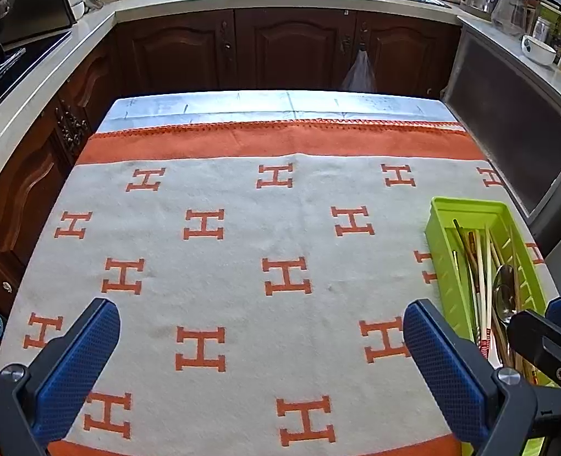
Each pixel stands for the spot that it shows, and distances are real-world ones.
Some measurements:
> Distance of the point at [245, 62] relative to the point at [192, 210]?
70.6 cm
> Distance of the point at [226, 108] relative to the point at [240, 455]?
50.5 cm
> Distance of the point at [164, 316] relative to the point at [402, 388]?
23.5 cm
